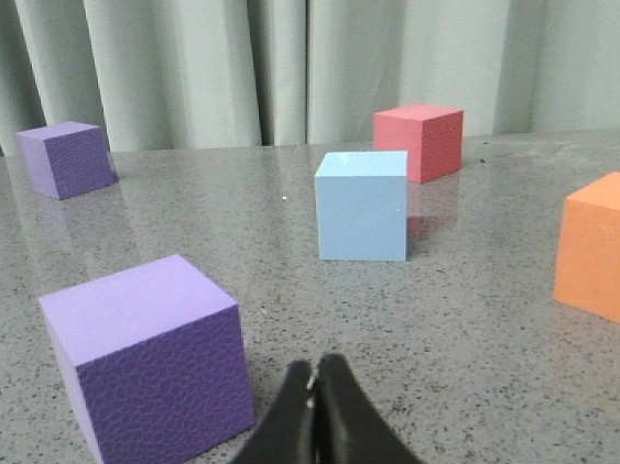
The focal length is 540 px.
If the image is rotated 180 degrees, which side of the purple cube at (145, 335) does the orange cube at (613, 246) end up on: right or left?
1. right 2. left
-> 2. left
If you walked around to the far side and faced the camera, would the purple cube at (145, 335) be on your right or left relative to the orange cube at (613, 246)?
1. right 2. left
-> 1. right
